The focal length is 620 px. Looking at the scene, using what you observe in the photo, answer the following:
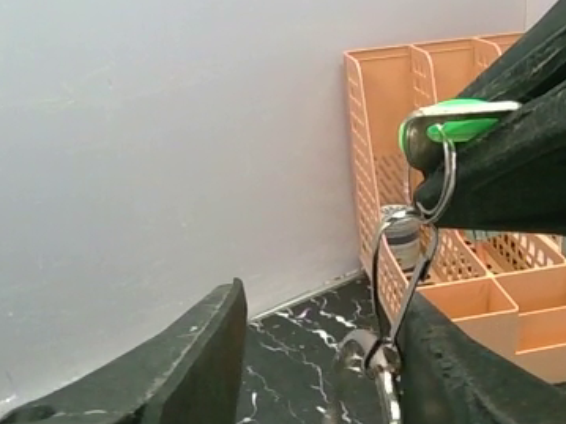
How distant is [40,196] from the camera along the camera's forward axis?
2.009 feet

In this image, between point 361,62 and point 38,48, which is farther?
point 361,62

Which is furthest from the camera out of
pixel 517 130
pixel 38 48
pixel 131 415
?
pixel 38 48

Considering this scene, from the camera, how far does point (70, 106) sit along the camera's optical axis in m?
0.608

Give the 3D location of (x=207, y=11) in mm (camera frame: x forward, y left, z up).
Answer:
(652, 78, 207)

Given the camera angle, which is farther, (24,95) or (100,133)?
(100,133)

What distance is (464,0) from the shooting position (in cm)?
79.3

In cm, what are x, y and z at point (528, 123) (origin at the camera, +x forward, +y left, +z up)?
(10.1, -4.1, 1.5)

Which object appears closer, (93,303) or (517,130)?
(517,130)

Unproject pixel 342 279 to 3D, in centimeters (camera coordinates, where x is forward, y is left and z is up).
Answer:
(78.8, -7.7, -8.7)

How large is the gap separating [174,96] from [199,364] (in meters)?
0.585

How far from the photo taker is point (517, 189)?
115mm

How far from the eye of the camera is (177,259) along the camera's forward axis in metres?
0.696

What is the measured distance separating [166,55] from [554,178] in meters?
0.578

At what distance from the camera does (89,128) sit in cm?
62.1

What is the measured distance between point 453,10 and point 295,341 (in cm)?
46.6

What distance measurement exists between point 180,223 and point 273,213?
0.382 feet

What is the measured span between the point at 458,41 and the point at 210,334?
705 millimetres

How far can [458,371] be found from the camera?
0.091m

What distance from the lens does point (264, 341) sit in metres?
0.682

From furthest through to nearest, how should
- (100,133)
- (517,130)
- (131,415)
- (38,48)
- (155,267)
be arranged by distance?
(155,267) > (100,133) > (38,48) > (517,130) > (131,415)

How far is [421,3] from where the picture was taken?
768 millimetres

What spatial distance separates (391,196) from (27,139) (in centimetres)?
42.9
